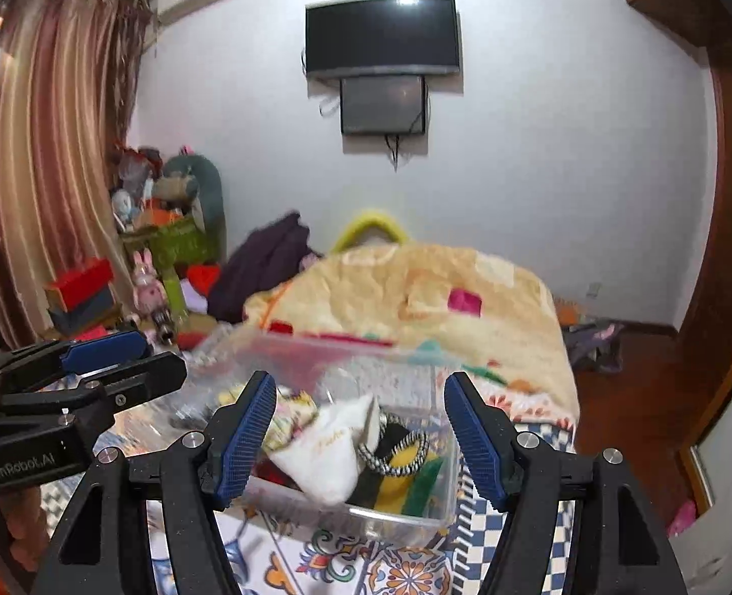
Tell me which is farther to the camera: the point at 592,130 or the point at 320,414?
the point at 592,130

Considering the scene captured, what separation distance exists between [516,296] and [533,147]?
38.22 inches

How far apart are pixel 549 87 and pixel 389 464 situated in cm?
166.9

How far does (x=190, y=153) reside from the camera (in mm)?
1521

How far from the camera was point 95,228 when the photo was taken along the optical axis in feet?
4.058

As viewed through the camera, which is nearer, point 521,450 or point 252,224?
point 521,450

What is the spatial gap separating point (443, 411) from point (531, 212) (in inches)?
55.88

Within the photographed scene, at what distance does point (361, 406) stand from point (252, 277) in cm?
72.3

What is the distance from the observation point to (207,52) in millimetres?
1255

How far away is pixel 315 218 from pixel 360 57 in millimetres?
882

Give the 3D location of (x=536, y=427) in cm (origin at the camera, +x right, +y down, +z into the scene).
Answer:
(17.9, 13.4, 27.1)

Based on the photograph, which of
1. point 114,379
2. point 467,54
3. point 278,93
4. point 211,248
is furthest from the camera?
point 211,248

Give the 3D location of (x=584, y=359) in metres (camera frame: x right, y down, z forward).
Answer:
(1.028, 0.287, 1.190)

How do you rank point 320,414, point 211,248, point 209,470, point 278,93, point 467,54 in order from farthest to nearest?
point 211,248, point 278,93, point 467,54, point 320,414, point 209,470

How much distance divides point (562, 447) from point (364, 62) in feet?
5.062

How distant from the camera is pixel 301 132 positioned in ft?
4.698

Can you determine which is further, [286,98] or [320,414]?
[286,98]

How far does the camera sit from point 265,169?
5.100ft

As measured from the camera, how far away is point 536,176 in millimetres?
1291

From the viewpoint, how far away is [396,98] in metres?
1.209

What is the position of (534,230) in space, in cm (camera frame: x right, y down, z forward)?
(86.7, -34.6, 141.6)

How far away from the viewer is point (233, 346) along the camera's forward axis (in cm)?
33.4

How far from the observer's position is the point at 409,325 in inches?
25.27
